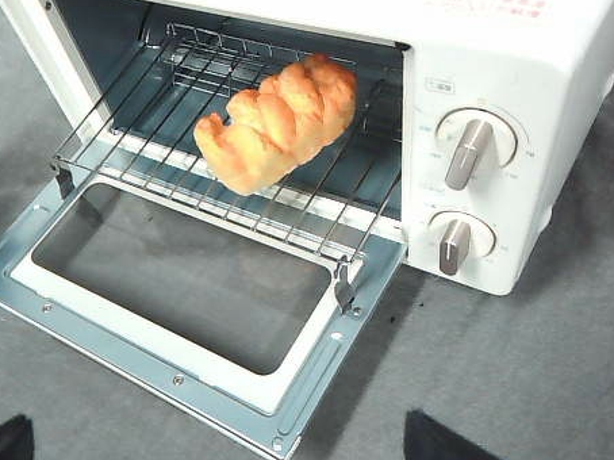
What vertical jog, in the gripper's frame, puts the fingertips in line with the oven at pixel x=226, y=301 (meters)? down: 0.105
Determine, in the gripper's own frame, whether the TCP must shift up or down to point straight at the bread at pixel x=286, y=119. up
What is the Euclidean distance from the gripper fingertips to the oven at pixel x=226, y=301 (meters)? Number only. 0.339
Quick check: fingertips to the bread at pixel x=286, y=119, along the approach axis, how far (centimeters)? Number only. 29.5
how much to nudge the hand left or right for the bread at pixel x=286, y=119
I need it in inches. right: 1.7
